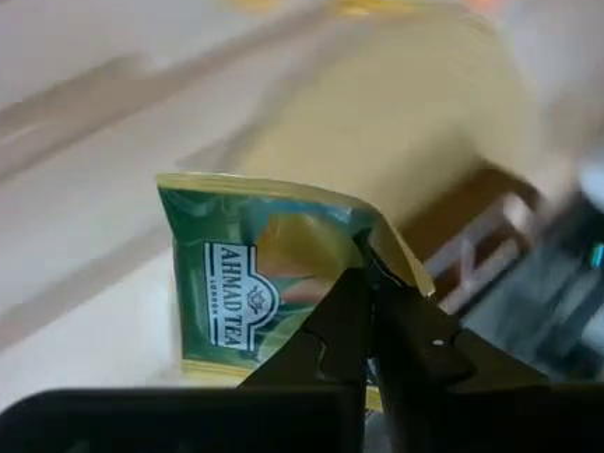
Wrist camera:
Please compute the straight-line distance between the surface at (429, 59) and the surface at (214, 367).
about 10 inches
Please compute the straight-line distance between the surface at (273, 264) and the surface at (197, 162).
about 5 inches
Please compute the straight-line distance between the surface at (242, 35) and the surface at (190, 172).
about 3 inches
